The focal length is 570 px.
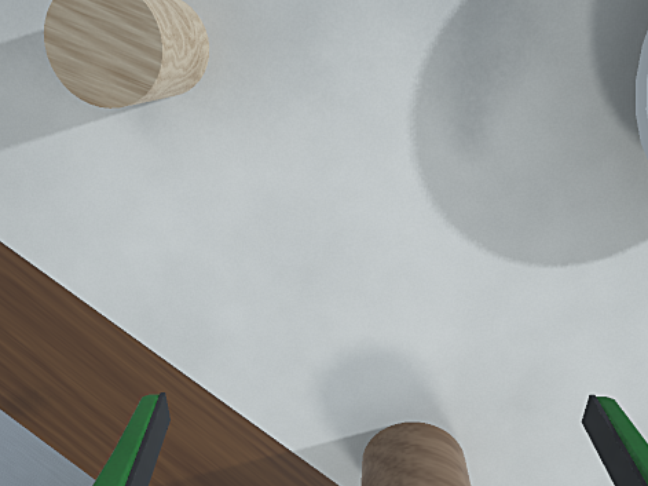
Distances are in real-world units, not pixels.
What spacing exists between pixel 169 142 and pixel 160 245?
43 millimetres

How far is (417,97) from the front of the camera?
0.205 meters

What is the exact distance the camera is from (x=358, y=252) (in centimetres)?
22.5

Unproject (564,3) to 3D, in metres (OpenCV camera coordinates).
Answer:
(0.079, -0.079, 0.193)

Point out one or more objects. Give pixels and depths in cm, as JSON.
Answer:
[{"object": "cylinder", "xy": [123, 43], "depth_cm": 16.1}]

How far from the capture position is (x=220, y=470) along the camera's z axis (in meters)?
0.266

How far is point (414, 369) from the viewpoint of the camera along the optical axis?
240 millimetres

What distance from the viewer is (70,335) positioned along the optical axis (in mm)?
250

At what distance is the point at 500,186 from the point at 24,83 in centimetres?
18.3

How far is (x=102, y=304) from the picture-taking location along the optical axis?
0.797 ft

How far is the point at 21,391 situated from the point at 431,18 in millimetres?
240

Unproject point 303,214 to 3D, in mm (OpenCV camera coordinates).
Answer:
(-8, -11, 223)

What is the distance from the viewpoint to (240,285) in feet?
0.769

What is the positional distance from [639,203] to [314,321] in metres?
0.131

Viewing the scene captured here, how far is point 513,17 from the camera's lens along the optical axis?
0.640ft
